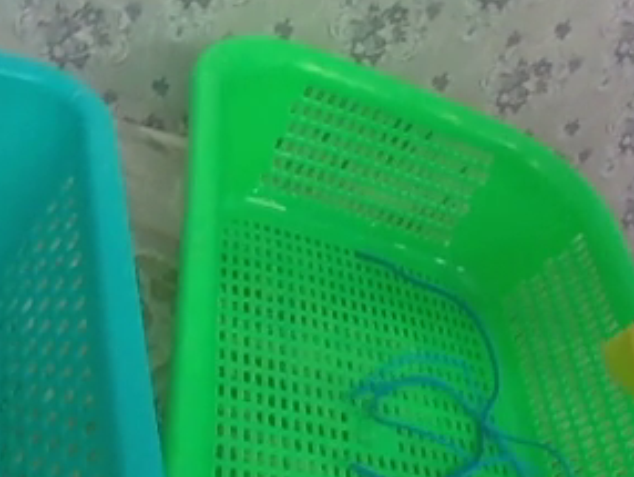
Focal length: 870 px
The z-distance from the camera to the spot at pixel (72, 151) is 14.4 in.
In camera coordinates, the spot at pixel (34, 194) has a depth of 14.9 in.
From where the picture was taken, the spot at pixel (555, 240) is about 21.1 in away.
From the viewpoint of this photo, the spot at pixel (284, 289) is 19.5 in away.
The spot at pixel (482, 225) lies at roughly 22.2 in from the camera.
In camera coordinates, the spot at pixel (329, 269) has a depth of 20.6 in.
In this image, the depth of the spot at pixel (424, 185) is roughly 21.6 in.
